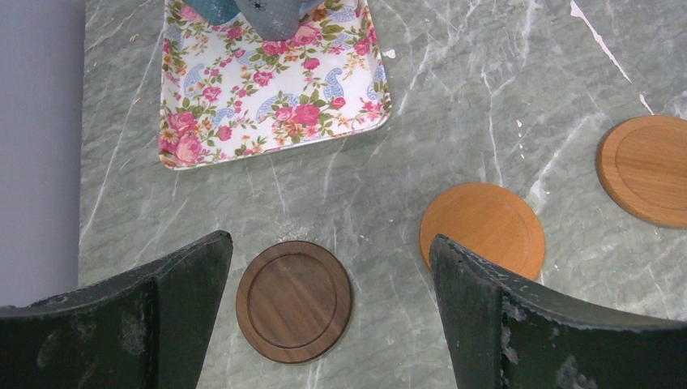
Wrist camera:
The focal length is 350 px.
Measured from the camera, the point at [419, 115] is 12 inches away.
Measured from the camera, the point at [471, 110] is 12 inches away.
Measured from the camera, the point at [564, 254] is 10 inches away.
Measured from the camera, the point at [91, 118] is 14 inches away.
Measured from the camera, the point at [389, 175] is 12 inches away.
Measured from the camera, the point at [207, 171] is 13 inches away.
